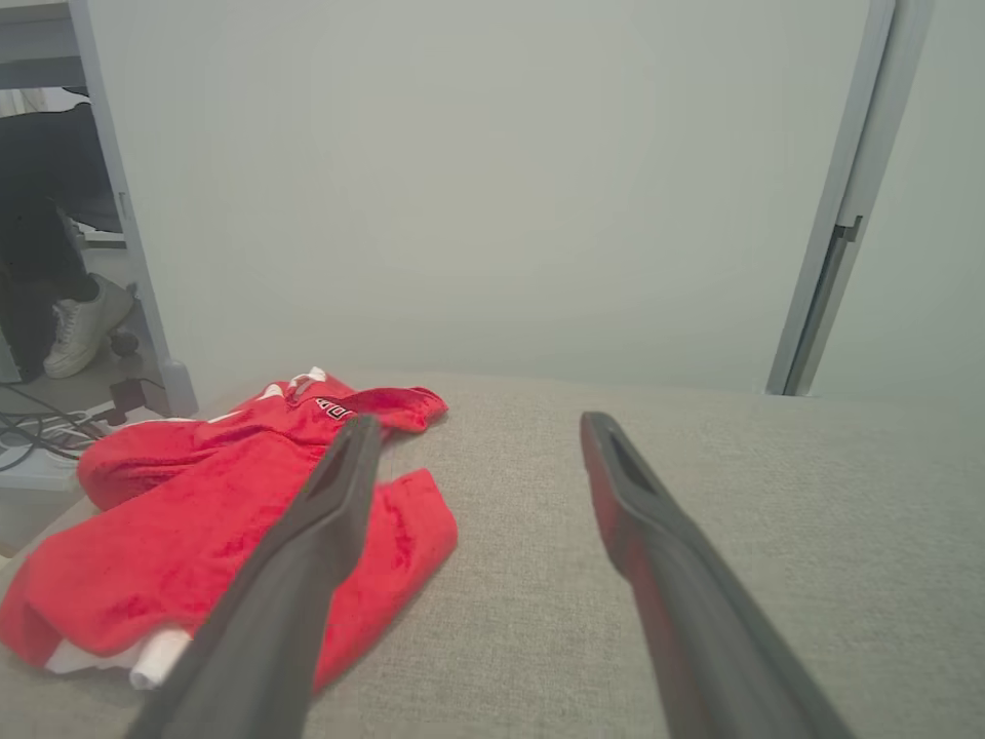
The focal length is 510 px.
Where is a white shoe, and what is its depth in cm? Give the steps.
Position in the image: (85, 319)
Endpoints: (44, 368), (112, 283)
Span in pixels = √((112 − 44)² + (368 − 283)²) = 109 px
Physical span ≈ 27.9 cm
Distance = focal length × physical span / span in pixels = 510 × 27.9 / 109 = 130.5 cm
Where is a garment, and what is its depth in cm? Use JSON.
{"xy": [190, 480], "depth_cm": 29.6}
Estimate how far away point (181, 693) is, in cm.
5.1
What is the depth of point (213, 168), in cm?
71.0
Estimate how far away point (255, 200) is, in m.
0.724
